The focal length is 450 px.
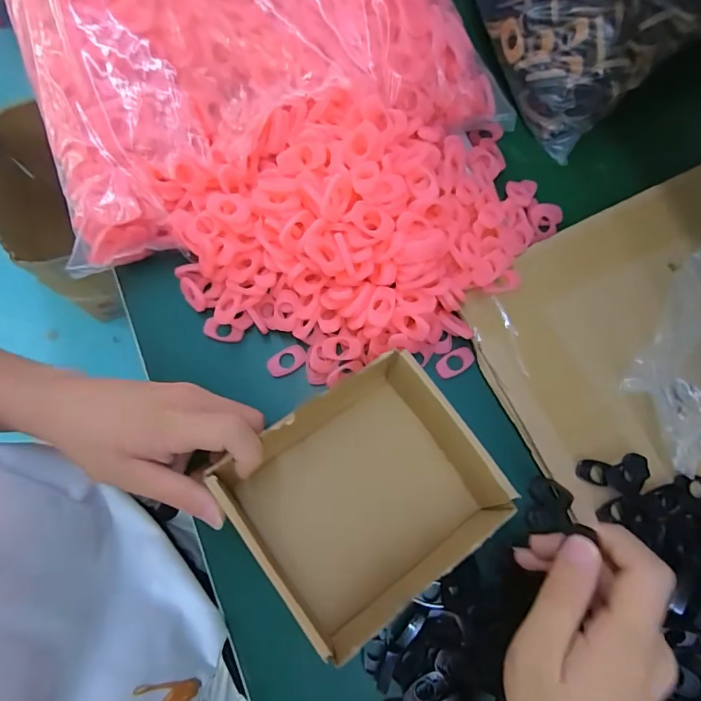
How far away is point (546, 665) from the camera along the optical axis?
20.7 cm

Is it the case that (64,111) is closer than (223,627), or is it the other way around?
(223,627)

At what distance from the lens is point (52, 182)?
1157 mm

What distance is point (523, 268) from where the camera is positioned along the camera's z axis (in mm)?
383

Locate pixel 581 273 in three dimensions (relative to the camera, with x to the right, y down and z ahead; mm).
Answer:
(198, -61, 385)

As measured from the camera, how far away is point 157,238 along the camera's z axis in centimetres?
40.1

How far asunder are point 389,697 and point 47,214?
50.96 inches

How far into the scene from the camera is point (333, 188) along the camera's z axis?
34.5 centimetres

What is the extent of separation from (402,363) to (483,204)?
5.98 inches

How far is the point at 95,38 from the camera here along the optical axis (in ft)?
1.252

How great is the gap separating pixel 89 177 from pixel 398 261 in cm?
24.6

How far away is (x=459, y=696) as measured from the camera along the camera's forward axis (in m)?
0.289

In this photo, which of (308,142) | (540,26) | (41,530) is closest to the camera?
(41,530)

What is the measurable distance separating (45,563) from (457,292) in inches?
12.75

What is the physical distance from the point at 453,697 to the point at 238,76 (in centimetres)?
51.1

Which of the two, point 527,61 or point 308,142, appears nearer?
point 308,142

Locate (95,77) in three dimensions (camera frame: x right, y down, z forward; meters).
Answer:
(-0.186, -0.196, 0.376)

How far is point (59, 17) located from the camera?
379mm

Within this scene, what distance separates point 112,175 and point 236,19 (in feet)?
0.551

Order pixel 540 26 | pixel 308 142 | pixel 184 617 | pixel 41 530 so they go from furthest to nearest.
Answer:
1. pixel 540 26
2. pixel 308 142
3. pixel 184 617
4. pixel 41 530

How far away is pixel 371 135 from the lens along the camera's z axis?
0.349m

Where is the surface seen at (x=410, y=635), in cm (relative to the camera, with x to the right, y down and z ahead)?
(4.4, 20.8, 30.3)
